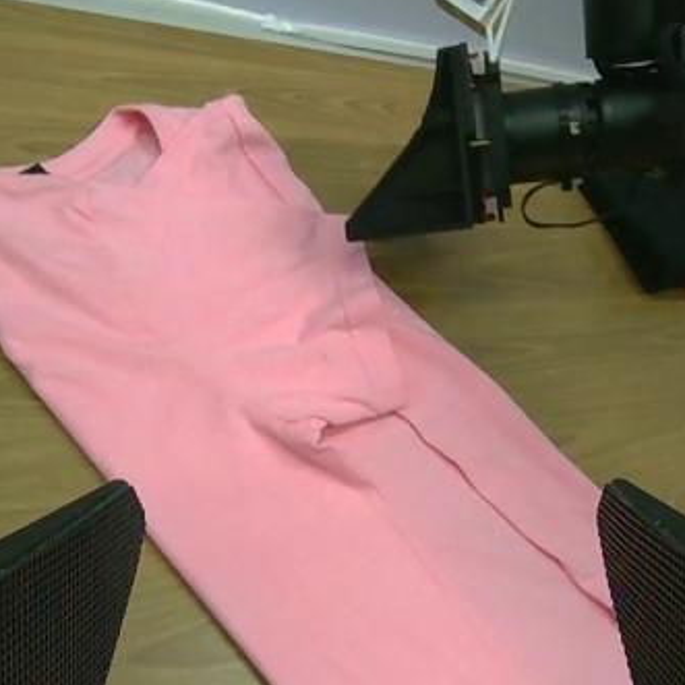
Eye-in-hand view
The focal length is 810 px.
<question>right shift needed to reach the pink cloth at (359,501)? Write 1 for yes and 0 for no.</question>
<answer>0</answer>
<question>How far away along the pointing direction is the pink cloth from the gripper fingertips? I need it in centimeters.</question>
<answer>15.9</answer>
